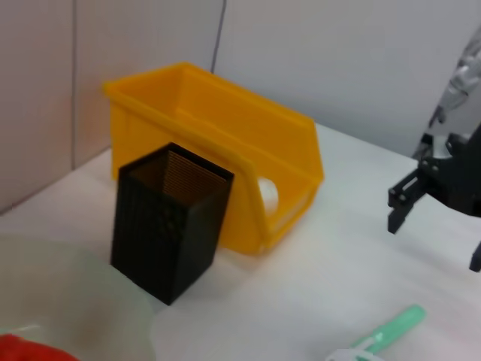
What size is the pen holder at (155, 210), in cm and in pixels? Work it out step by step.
Actual size ≈ 13.2 cm
Opposite edges: (148, 291), (182, 148)
Apparent size = √((182 - 148)² + (291 - 148)²) = 147 px
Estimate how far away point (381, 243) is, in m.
0.550
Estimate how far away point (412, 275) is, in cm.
51.3
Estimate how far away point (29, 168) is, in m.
0.465
